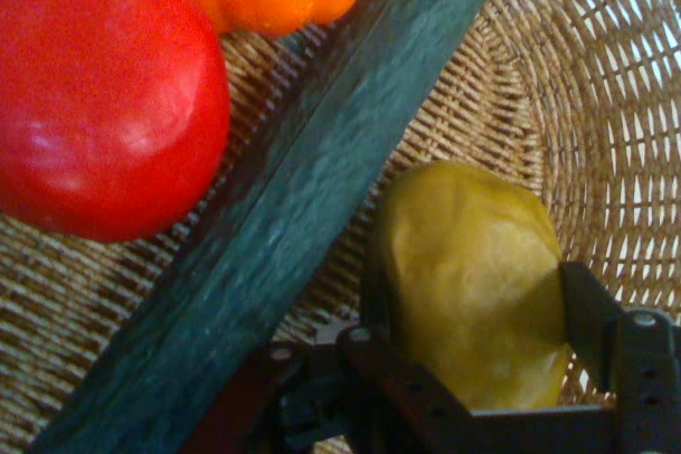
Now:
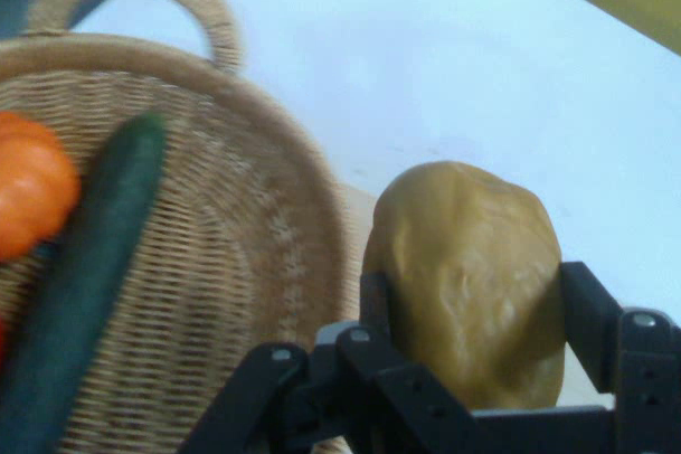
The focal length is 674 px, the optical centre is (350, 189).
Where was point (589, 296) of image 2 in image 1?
on the gripper
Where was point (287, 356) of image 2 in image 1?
on the gripper
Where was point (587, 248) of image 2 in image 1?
out of view
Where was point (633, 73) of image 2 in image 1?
out of view
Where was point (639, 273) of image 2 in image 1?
out of view
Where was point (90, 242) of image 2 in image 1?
[383, 52]
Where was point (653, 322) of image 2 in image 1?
on the gripper
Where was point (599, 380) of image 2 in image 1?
on the gripper
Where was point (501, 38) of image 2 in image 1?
out of view
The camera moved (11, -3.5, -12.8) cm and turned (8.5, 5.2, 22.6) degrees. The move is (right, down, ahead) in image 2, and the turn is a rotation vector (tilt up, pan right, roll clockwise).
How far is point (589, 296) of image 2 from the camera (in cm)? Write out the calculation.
Same point in image 1: it moves with the camera, so can't triangulate
Estimated depth ≈ 15.8 cm
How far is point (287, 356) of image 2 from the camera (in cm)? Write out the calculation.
Same point in image 1: it moves with the camera, so can't triangulate
Estimated depth ≈ 13.3 cm
